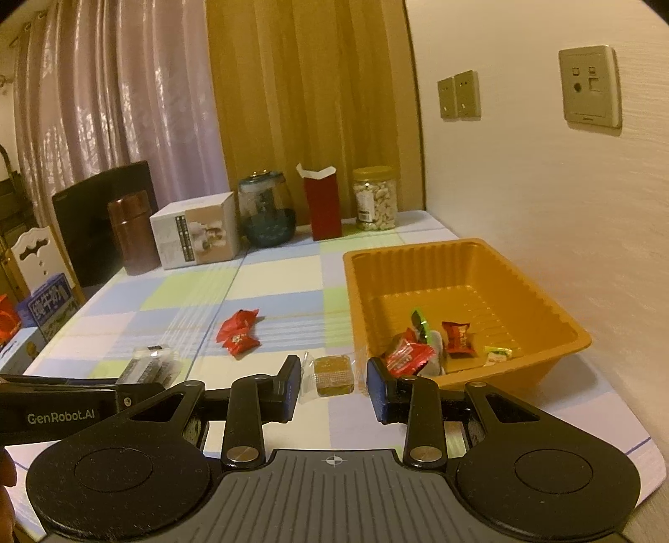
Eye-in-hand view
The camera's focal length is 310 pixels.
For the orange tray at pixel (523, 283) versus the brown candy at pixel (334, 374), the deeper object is the orange tray.
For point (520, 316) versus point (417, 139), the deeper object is point (417, 139).
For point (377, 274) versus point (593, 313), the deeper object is point (377, 274).
